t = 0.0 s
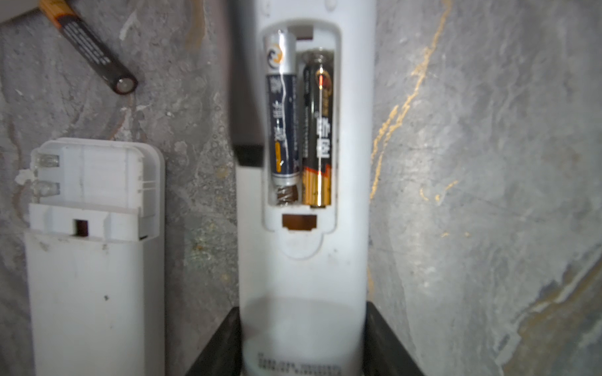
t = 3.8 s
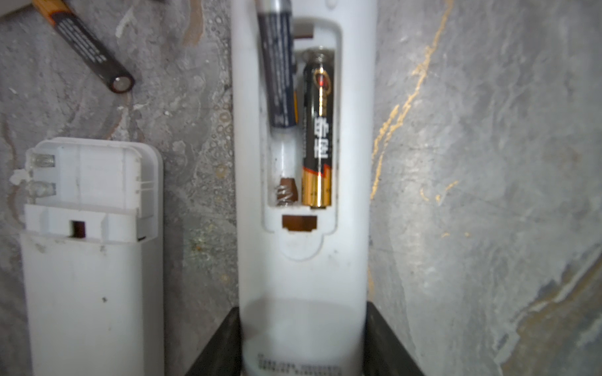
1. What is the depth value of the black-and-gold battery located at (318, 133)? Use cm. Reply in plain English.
Along the camera's viewing axis, the black-and-gold battery located at (318, 133) is 7.2 cm out.
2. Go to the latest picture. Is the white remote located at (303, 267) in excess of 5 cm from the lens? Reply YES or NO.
YES
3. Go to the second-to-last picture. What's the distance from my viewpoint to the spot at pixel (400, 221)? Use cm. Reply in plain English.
The distance from the camera to the spot at pixel (400, 221) is 9.2 cm.
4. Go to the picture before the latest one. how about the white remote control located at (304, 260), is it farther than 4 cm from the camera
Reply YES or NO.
YES
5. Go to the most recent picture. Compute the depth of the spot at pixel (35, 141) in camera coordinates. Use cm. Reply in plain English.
The distance between the camera and the spot at pixel (35, 141) comes out to 10.2 cm.
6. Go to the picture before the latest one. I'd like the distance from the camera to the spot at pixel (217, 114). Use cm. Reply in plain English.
The photo places the spot at pixel (217, 114) at a depth of 9.5 cm.
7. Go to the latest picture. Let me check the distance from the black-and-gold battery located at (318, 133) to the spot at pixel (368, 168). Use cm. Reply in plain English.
The distance of the black-and-gold battery located at (318, 133) from the spot at pixel (368, 168) is about 2.0 cm.
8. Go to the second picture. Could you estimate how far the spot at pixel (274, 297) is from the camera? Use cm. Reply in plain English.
The range from the camera to the spot at pixel (274, 297) is 7.9 cm.
